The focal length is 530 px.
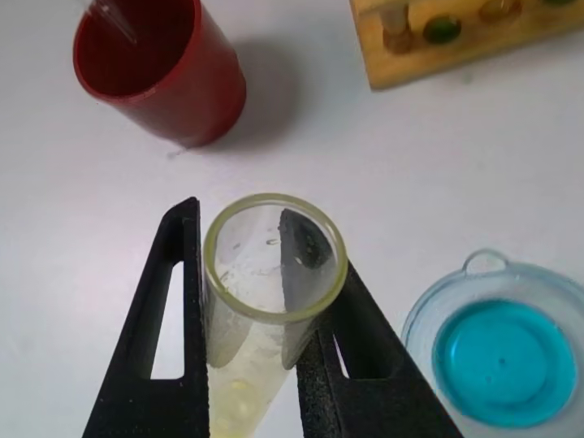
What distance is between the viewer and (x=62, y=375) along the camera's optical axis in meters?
0.348

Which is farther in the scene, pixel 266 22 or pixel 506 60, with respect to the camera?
pixel 266 22

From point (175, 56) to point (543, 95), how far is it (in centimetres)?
22.2

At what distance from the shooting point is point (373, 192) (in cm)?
32.3

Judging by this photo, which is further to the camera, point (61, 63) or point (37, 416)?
point (61, 63)

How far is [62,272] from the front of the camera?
36.8 centimetres

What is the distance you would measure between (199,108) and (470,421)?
22.3cm

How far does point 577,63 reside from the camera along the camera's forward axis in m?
0.313

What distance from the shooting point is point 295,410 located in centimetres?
30.2

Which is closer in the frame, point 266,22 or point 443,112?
point 443,112

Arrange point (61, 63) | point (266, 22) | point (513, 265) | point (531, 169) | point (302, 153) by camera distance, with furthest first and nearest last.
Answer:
point (61, 63) → point (266, 22) → point (302, 153) → point (531, 169) → point (513, 265)

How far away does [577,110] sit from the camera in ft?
1.006

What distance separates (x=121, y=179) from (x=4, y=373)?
0.173 m

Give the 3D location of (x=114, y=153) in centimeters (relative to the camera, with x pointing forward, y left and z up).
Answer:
(38.0, 13.4, 5.0)

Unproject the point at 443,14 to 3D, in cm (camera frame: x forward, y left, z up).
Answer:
(32.6, -8.5, 11.8)

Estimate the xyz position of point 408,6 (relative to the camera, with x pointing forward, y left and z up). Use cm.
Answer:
(30.2, -6.1, 11.4)

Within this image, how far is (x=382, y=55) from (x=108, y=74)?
0.166m

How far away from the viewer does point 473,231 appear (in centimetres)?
30.5

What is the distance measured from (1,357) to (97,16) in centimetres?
26.0

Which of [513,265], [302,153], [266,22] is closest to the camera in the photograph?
[513,265]

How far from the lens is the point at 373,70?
331 millimetres

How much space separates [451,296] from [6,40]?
0.425 m

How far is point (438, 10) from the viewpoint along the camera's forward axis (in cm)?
32.7
